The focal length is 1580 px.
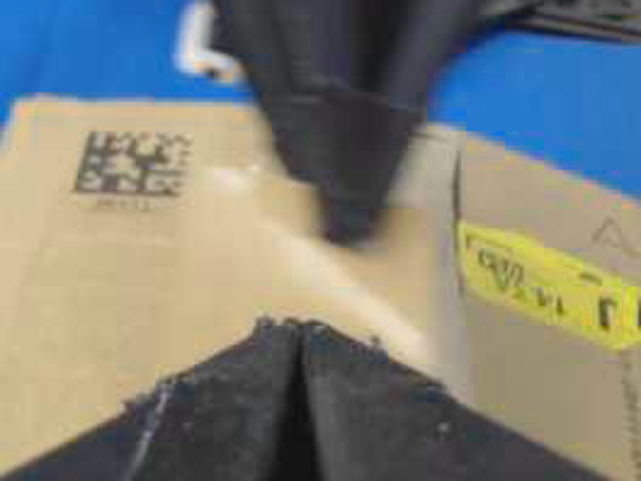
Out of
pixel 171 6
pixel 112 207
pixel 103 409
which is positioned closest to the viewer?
pixel 103 409

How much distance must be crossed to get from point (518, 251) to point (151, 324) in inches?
4.28

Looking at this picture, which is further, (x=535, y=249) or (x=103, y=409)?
(x=535, y=249)

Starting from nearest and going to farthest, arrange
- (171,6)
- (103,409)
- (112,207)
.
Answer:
(103,409) → (112,207) → (171,6)

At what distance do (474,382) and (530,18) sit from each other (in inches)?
17.91

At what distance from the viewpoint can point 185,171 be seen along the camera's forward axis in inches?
17.72

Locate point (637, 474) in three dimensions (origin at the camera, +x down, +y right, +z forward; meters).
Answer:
(0.058, 0.079, 0.392)

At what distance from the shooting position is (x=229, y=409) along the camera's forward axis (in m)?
0.126

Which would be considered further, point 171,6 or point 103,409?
point 171,6

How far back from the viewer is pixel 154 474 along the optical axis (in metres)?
0.112

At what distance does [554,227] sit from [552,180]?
0.86 inches

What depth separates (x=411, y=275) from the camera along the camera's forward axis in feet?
1.369

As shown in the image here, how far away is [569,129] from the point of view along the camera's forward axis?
2.397 ft

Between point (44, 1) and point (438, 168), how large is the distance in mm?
338

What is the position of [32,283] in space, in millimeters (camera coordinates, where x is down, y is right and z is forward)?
(11, -74, 405)

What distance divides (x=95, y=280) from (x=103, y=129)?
2.79 inches

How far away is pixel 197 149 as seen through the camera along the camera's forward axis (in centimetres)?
45.9

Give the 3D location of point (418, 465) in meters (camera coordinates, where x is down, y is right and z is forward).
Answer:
(0.016, 0.007, 0.114)

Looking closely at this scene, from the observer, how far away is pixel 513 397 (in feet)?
1.305

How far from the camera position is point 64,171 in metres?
0.447

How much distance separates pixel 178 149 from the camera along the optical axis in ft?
1.505

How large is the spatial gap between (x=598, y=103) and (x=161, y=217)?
371mm
